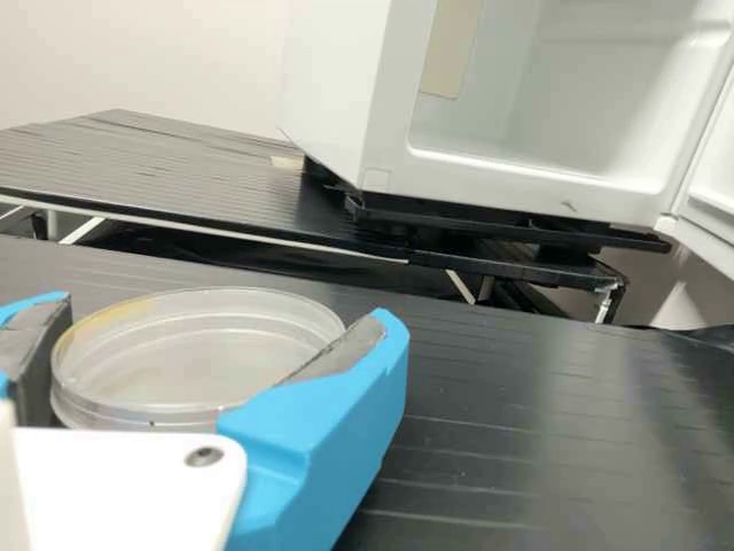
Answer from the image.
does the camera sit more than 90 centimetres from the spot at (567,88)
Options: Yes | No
No
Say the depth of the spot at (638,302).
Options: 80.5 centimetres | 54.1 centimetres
54.1 centimetres
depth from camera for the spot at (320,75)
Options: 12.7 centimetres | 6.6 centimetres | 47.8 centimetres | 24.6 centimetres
47.8 centimetres
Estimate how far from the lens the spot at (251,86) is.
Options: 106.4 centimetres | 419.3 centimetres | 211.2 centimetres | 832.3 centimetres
106.4 centimetres
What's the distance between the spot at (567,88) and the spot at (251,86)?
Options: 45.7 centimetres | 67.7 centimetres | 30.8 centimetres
67.7 centimetres
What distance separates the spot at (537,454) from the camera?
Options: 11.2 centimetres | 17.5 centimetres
17.5 centimetres
